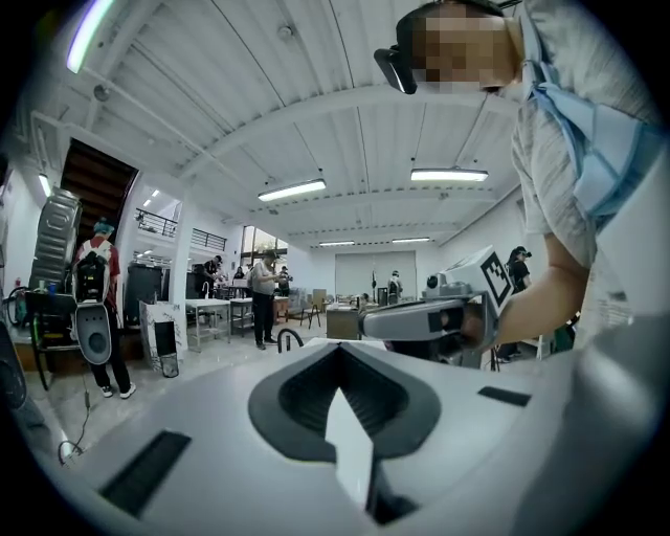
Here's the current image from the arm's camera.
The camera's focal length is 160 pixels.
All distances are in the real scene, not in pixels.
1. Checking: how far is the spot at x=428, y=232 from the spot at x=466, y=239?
114 cm
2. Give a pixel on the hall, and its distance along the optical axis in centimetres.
x=262, y=299, 253 cm
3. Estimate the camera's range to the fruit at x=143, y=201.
fruit not found
